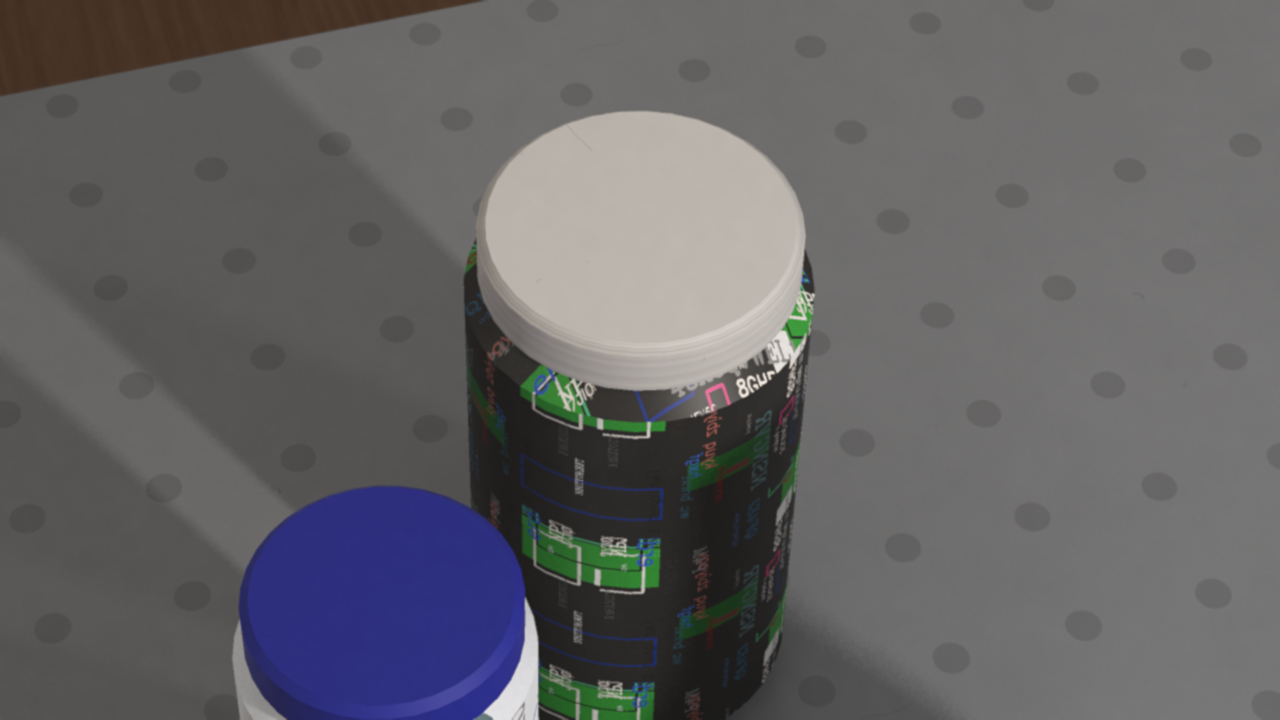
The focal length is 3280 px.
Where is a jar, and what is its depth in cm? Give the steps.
Position in the image: (641, 407)
Edges: (468, 415), (802, 415)
Apparent size = 802 - 468 = 334 px
True size ~ 7.4 cm
Distance from the camera = focal length * true size / apparent size = 3280 * 7.4 / 334 = 72.7 cm
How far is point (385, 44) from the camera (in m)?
0.948
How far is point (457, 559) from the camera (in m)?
0.685
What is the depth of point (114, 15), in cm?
184.8
